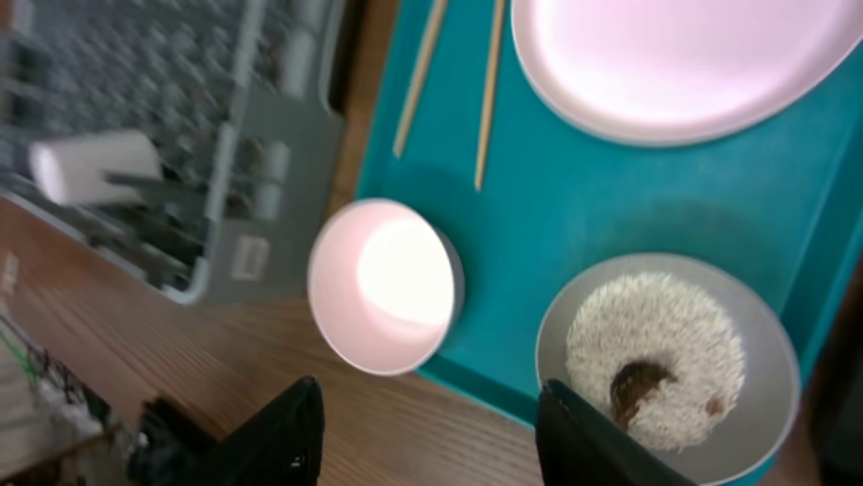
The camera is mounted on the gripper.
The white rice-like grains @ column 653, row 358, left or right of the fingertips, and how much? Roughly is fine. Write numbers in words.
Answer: Right one hundred thirty millimetres
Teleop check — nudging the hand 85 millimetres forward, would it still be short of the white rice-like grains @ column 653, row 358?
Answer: Yes
